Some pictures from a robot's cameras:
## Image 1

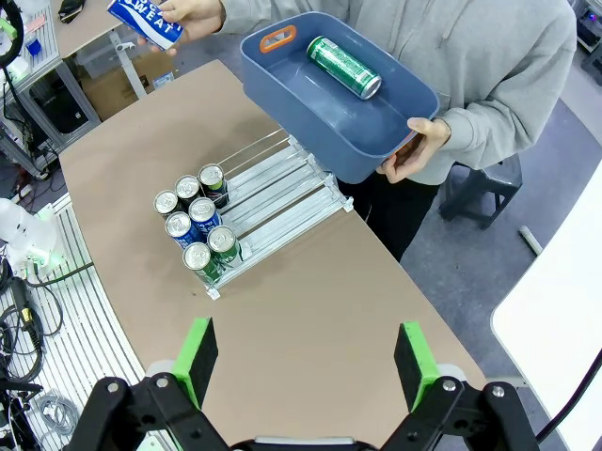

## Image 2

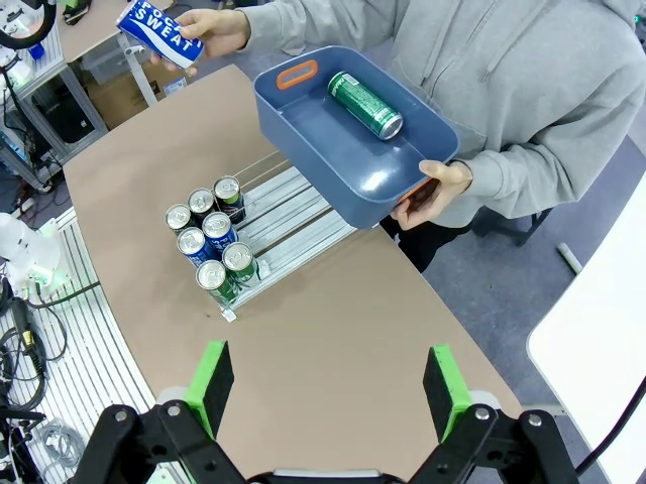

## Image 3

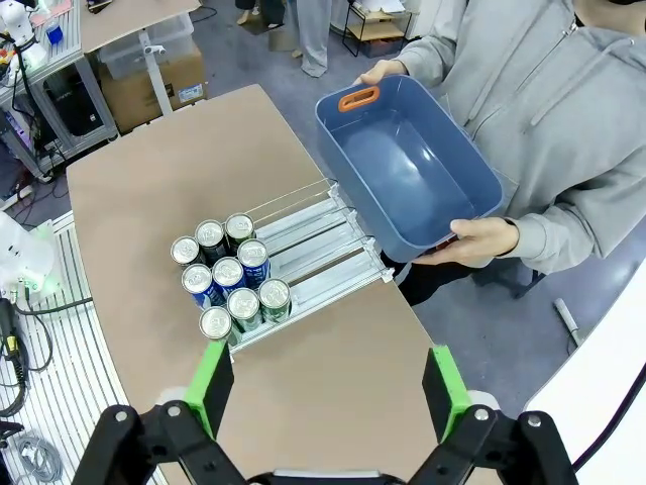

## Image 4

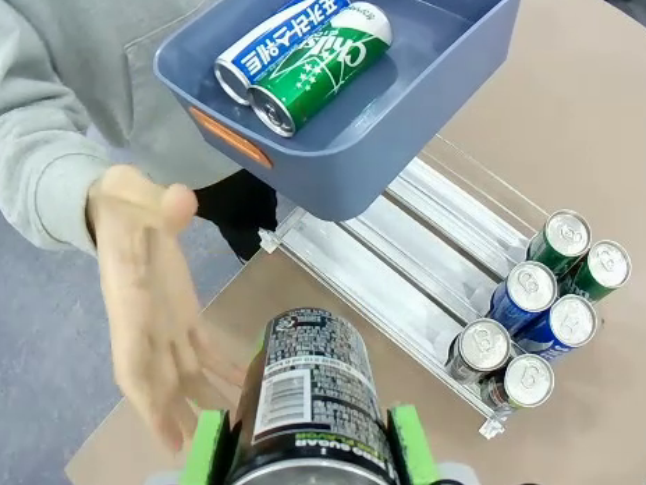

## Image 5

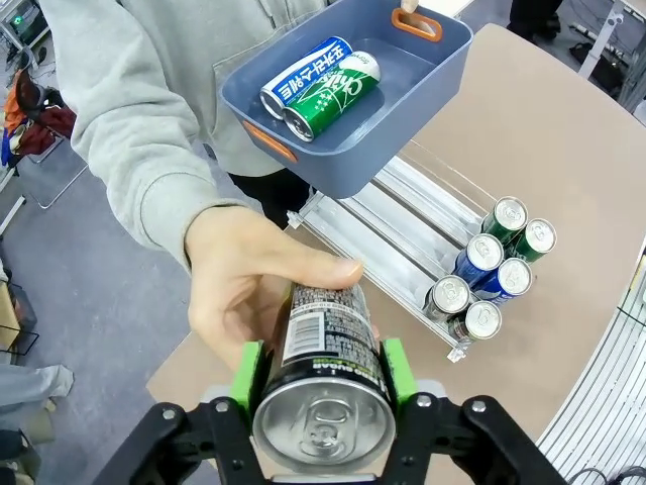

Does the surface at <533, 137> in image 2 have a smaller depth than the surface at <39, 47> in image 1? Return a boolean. true
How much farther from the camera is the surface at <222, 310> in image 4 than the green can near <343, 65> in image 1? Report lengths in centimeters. 10cm
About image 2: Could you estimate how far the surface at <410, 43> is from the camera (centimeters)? approx. 56cm
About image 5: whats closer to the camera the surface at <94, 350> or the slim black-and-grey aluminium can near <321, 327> the slim black-and-grey aluminium can near <321, 327>
